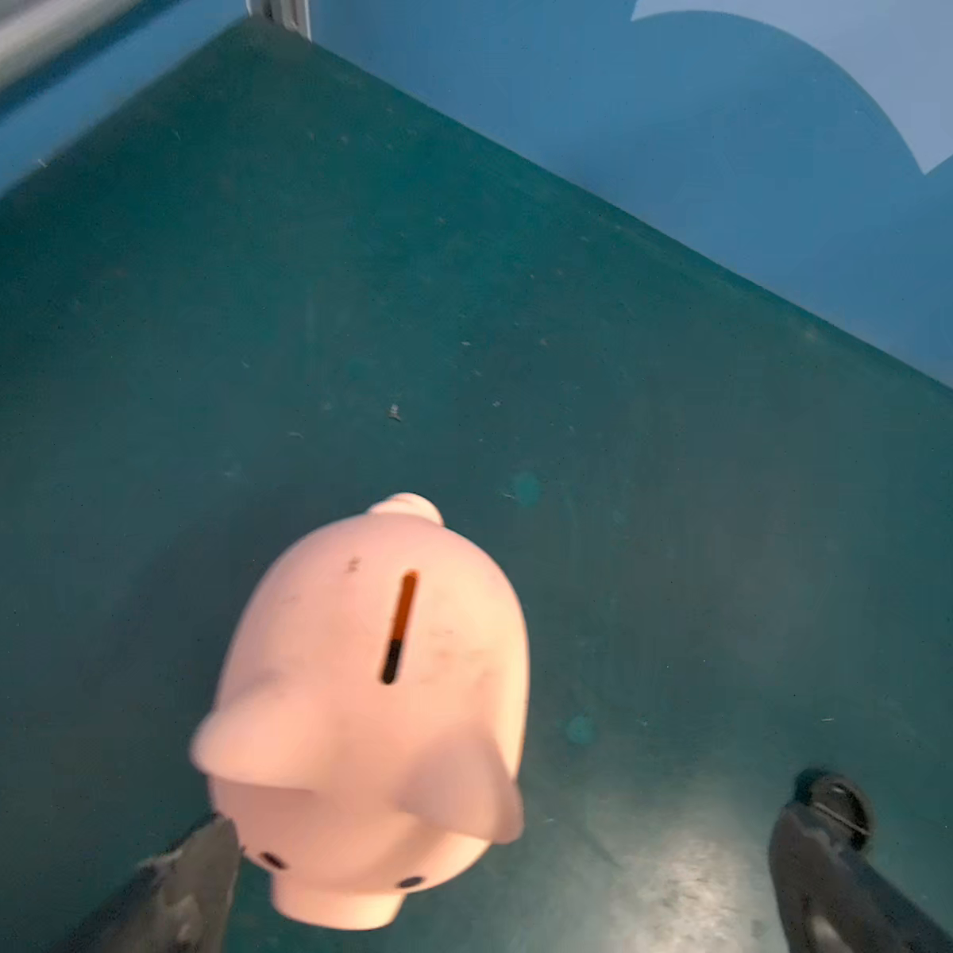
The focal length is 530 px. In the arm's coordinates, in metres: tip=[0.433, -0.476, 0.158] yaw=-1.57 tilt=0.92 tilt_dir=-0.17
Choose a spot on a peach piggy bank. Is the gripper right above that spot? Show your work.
Peach piggy bank: pixel (357, 746)
Going straight down, the gripper lands at: (466, 787)
Gap right in the image: about -0.028 m
Gap up in the image: about 0.009 m
Image right, in the arm's axes = (cos(yaw), sin(yaw)) = (cos(-1.57), sin(-1.57)) = (0.001, -1.000)
Image up, in the arm's axes = (-sin(yaw), cos(yaw)) = (1.000, 0.001)
Move = gap right * image right + gap up * image up = -0.028 * (0.001, -1.000) + 0.009 * (1.000, 0.001) = (0.009, 0.028) m
Goal = tip + move = (0.433, -0.476) + (0.009, 0.028) = (0.442, -0.448) m
Distance to move = sqrt(0.009^2 + 0.028^2) = 0.029 m
Lined up (within 0.02 m)? 0.029 >= 0.02, so no
